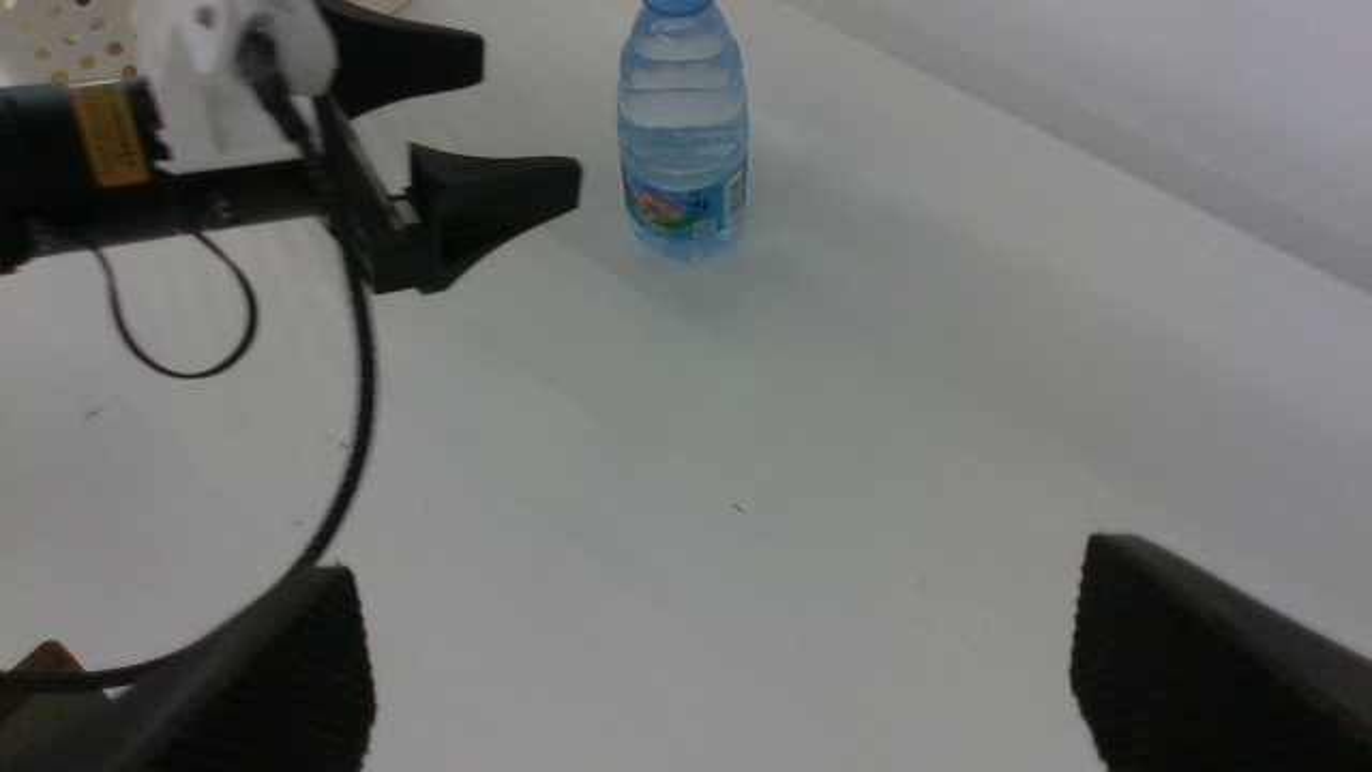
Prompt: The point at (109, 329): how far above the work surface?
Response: 0.000 m.

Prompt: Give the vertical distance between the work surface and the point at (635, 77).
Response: 0.120 m.

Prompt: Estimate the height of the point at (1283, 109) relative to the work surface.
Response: 0.040 m.

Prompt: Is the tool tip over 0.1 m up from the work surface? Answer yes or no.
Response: Yes.

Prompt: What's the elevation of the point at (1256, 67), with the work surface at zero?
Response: 0.057 m.

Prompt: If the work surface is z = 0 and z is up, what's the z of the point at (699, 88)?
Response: 0.116 m.

